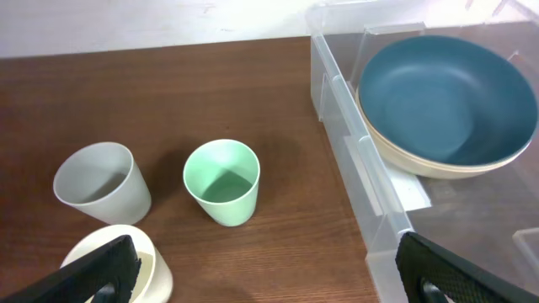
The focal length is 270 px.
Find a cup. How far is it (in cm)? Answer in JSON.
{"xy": [221, 169], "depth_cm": 32.8}
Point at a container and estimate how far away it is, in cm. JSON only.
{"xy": [474, 214], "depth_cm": 32.3}
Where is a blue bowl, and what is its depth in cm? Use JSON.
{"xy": [448, 99], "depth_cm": 39.2}
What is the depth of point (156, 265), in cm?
22.5
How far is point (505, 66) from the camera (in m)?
0.348
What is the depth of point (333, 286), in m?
0.282
